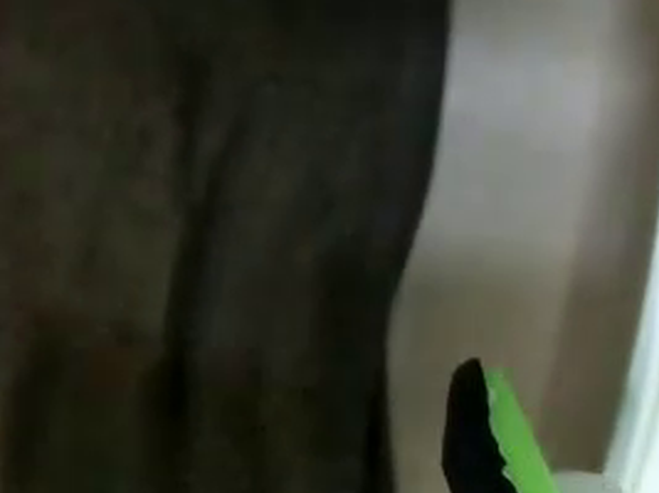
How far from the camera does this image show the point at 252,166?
17.0 cm

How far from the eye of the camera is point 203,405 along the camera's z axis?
0.179 m

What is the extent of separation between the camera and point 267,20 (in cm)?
16.4

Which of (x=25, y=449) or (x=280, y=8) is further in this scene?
(x=25, y=449)

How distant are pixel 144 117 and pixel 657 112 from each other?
0.331 ft

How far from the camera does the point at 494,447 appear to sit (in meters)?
0.117

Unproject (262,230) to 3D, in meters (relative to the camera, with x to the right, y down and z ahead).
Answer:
(-0.013, -0.003, 0.172)

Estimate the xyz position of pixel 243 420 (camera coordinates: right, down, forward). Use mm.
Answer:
(-16, 35, 179)

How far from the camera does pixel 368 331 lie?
17.5cm

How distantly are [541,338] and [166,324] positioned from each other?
7.5 cm

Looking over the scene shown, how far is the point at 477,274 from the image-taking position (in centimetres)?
17.9

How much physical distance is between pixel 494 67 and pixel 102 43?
77 millimetres

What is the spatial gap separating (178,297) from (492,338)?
6.3cm

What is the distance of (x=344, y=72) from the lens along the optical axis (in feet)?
0.540

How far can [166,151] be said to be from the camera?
0.172 meters

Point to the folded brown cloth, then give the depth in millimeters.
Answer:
(80, 188), 175 millimeters
